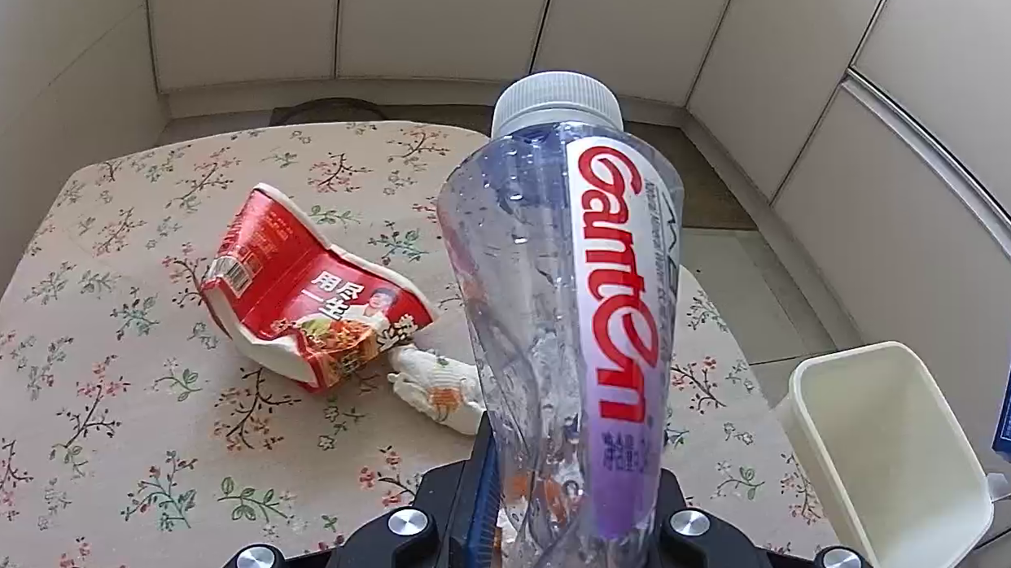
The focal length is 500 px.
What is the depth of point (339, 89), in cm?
89.3
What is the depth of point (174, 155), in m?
0.347
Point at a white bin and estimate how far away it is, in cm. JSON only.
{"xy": [891, 466], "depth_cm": 45.1}
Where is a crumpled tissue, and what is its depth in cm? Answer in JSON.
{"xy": [435, 389], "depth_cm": 26.1}
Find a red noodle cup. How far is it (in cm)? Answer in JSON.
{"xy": [301, 295], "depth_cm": 26.7}
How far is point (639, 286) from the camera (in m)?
0.086
